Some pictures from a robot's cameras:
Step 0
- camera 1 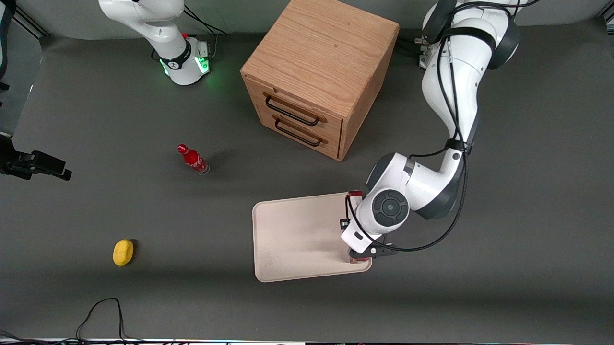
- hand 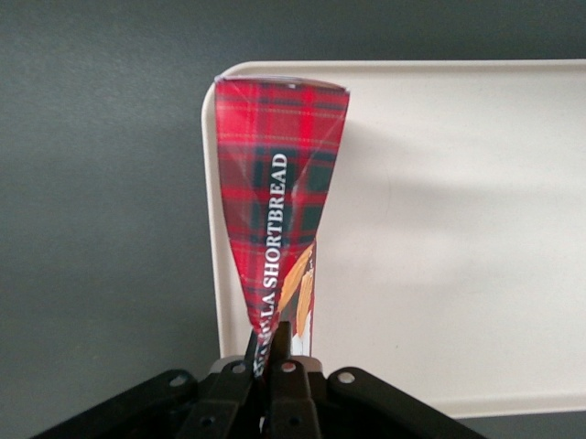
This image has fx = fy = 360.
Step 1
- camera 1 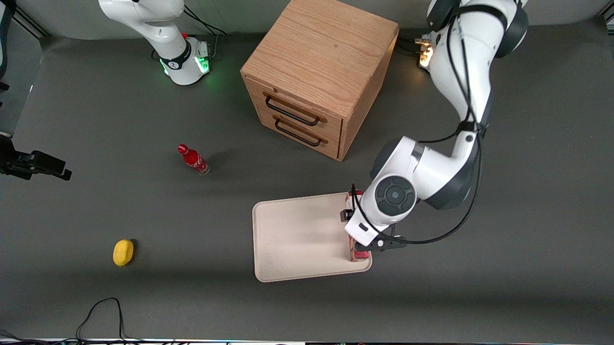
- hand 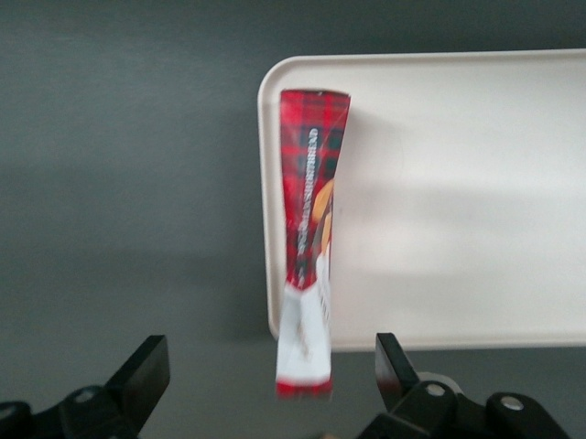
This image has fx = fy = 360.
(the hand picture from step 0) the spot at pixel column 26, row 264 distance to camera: 0.246 metres
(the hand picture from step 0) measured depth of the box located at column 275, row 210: 0.106 metres
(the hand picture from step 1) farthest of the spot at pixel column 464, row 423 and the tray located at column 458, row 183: the tray located at column 458, row 183
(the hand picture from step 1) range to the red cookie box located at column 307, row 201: 0.217 metres
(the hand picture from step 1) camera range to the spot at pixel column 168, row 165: 0.315 metres
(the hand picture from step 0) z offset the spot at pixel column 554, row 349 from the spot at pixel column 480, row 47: 0.055 metres
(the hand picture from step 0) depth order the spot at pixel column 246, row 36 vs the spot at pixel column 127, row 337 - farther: the spot at pixel column 127, row 337
